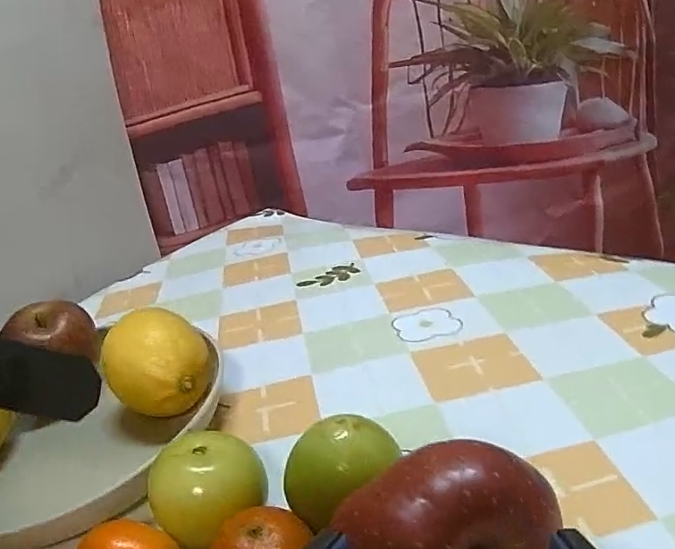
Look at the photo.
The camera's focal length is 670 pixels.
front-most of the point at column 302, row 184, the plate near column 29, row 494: plate near column 29, row 494
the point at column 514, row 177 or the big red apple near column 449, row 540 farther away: point at column 514, row 177
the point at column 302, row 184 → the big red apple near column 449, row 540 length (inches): 30.7
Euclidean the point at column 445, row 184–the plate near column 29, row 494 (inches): 29.4
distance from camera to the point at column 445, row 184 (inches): 37.1
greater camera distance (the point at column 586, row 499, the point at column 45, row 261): point at column 45, row 261
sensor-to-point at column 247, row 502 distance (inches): 9.4
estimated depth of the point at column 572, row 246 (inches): 39.0
